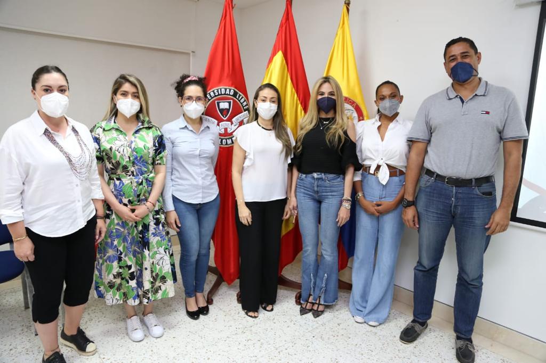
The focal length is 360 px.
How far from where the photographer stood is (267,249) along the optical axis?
8.46 feet

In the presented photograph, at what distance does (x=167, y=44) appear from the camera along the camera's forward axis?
374cm

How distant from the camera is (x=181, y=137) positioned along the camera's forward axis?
2.34 metres

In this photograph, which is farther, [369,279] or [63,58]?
[63,58]

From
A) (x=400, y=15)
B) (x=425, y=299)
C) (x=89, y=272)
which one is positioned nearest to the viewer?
(x=89, y=272)

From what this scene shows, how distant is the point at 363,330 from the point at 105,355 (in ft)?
5.41

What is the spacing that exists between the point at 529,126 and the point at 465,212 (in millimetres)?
686

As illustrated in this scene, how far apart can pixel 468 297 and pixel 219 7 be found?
374 cm

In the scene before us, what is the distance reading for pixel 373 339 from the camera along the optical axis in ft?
7.73

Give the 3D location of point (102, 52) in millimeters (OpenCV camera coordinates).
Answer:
(-1599, -1208, 3373)

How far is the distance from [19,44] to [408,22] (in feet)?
10.3

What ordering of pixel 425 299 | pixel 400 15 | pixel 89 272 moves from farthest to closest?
pixel 400 15 > pixel 425 299 > pixel 89 272

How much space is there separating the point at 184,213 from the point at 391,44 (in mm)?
2054

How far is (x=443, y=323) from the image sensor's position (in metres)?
2.57

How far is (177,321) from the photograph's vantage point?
252 cm

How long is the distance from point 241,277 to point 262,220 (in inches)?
18.0

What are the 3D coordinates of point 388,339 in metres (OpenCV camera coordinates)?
(0.76, 1.04, 2.37)

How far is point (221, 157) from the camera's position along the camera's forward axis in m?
2.92

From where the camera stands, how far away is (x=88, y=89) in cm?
335

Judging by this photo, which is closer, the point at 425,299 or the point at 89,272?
the point at 89,272

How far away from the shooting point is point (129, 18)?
3463 millimetres

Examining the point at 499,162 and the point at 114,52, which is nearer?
the point at 499,162

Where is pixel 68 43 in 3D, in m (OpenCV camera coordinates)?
(-1.81, -1.23, 3.19)
